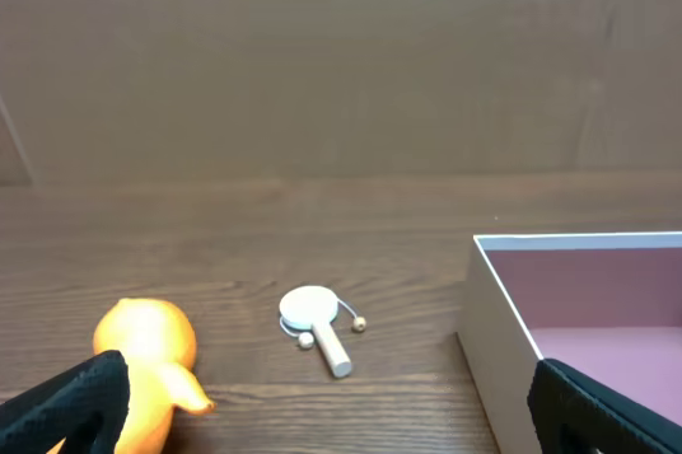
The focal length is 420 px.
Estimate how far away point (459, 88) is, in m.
0.56
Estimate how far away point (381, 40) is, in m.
0.53
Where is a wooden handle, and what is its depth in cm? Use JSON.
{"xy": [337, 359], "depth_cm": 29.5}
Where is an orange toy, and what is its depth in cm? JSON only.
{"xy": [145, 328], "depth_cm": 26.4}
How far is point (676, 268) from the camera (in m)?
0.30
